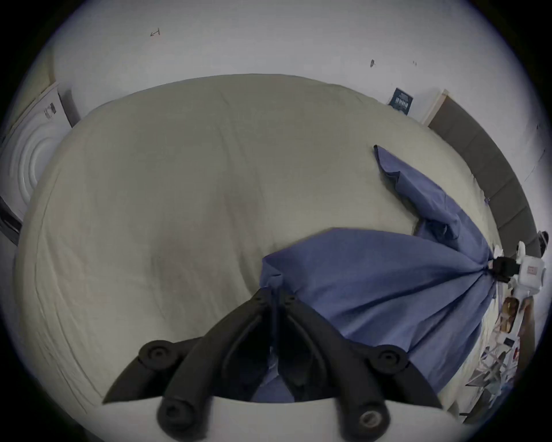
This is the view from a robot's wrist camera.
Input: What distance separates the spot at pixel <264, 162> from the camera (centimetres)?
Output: 19.2 centimetres
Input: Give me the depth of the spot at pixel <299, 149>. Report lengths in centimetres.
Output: 21.5 centimetres
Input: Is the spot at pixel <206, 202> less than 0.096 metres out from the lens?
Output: no
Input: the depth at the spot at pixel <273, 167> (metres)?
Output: 0.190 metres
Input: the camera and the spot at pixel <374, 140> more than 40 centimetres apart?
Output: no
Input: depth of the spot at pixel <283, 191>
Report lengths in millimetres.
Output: 175 millimetres
